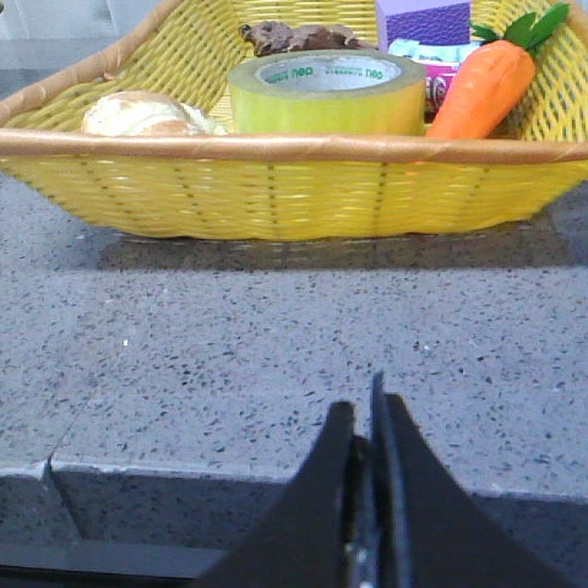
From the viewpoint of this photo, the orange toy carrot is 0.321 meters away.
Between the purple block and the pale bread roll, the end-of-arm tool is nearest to the pale bread roll.
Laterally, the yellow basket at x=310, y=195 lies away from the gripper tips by 0.024 meters left.
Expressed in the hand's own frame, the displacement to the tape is 0.020 meters left, 0.053 meters up and 0.215 meters forward.
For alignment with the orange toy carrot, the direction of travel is right.
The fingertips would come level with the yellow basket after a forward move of 0.154 meters.
